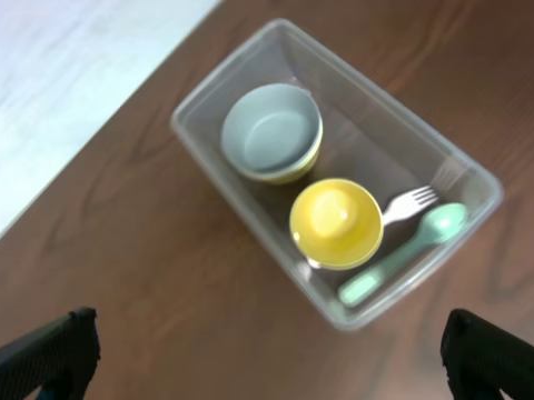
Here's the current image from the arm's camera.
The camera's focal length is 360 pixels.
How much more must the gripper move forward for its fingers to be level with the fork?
30.1 cm
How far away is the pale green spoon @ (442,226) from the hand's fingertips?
33.7 cm
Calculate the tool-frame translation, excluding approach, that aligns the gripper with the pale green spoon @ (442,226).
right: 18.5 cm, then down: 11.7 cm
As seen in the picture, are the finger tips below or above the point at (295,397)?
above
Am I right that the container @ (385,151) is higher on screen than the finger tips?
yes
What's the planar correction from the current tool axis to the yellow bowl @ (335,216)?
right: 7.7 cm, then down: 11.6 cm
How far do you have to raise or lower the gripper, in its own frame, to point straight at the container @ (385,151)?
down: 7.0 cm
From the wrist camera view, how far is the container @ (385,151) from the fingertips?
39.5 cm
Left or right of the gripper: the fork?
right
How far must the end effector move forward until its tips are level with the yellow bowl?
27.7 cm
